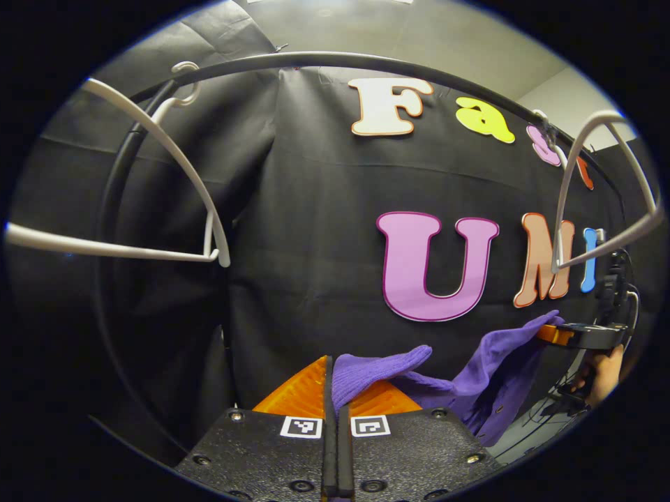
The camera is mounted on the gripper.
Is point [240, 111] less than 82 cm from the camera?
Yes.

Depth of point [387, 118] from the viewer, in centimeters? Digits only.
51.2

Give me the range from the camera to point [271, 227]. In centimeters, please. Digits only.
45.8

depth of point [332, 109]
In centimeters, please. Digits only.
53.5

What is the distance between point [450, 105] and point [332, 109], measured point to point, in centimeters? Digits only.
39.8

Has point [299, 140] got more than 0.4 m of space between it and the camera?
Yes.

